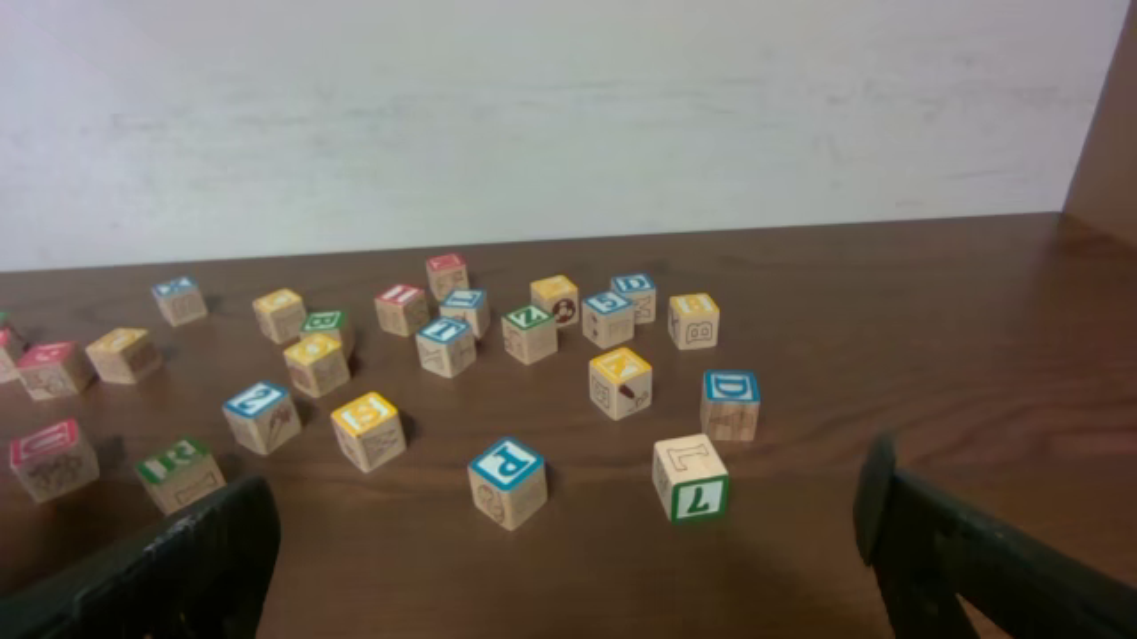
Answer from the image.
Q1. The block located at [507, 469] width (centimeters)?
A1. About 4.2cm.

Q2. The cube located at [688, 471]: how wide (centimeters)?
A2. Best guess: 3.9cm.

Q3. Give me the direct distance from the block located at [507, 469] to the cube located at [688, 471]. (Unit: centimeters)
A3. Estimated: 9.2cm.

